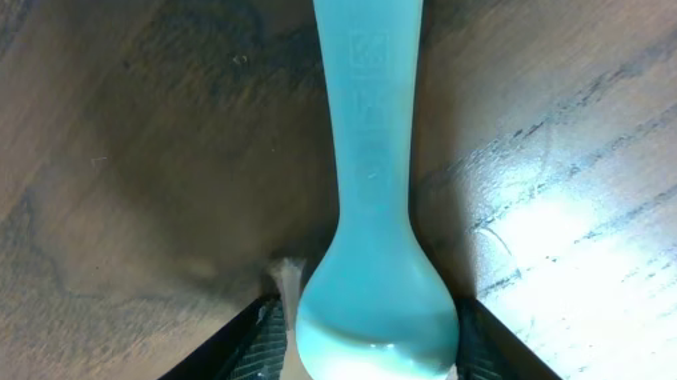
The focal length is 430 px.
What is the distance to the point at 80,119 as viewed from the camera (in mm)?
77

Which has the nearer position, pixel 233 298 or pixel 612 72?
pixel 612 72

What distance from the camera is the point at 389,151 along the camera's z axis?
71 mm

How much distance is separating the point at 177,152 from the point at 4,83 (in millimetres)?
30

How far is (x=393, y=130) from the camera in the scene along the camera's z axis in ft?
0.227

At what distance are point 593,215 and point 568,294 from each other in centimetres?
2.0

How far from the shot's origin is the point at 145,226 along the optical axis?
0.289 ft

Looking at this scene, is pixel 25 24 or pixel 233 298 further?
pixel 233 298

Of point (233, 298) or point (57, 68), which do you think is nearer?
point (57, 68)

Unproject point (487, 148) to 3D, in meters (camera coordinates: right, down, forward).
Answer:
(0.026, -0.007, 0.074)

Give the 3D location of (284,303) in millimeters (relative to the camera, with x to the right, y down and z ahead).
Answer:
(-12, 25, 96)

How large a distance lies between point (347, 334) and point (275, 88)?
47mm

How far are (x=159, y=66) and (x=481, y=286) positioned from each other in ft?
0.244

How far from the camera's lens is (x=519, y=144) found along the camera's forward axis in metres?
0.073

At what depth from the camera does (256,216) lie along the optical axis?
0.279 feet

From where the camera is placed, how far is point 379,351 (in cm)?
8.3

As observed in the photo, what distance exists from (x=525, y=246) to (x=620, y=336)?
36 millimetres

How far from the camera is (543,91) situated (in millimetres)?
68

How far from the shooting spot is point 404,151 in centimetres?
7.3

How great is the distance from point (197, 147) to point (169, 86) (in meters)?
0.012

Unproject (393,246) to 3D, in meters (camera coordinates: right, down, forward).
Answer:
(0.010, 0.010, 0.079)
